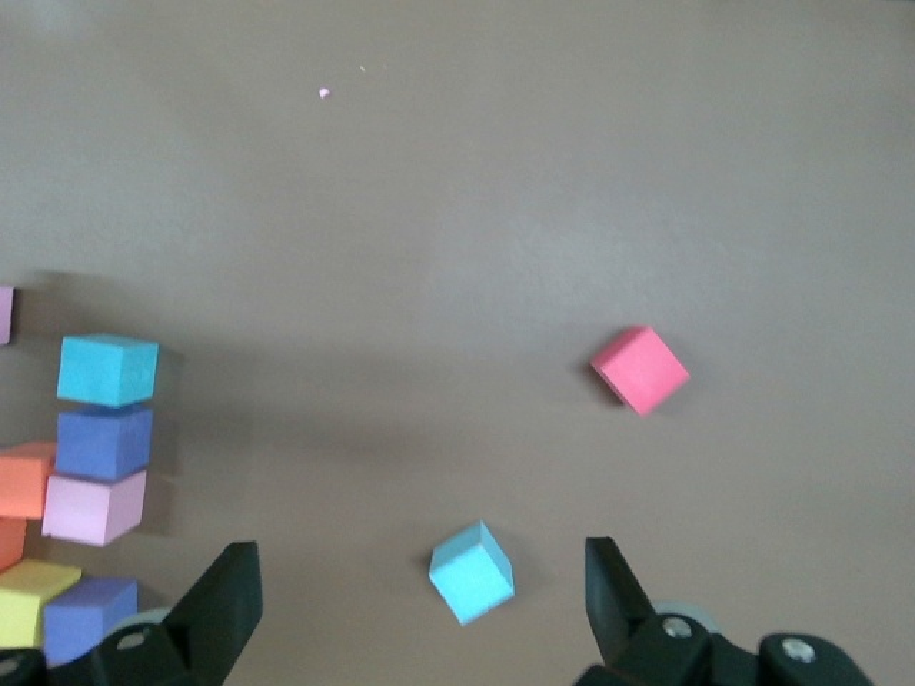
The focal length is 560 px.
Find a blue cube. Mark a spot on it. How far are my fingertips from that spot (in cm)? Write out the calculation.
Where the fingertips would meet: at (424, 546), depth ≈ 16.4 cm
Blue cube: at (472, 570), depth ≈ 53.0 cm
Ahead = object depth - fingertip depth = 53.0 - 16.4 = 36.6 cm
Right of the fingertips ≈ 2.2 cm
Down from the fingertips ≈ 15.7 cm
Distance = √(ahead² + right² + down²) = √(36.6² + 2.2² + 15.7²) = 39.9 cm
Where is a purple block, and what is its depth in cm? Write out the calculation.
Location: (103, 443)
Edges: (104, 408), (104, 479)
Apparent size = 479 - 408 = 71 px
Physical size ≈ 7.0 cm
Distance = focal length × physical size / apparent size = 560 × 7.0 / 71 = 55.2 cm
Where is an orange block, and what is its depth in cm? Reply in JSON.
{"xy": [26, 465], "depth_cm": 52.4}
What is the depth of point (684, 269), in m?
0.561
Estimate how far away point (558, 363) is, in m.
0.572
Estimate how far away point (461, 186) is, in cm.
56.3
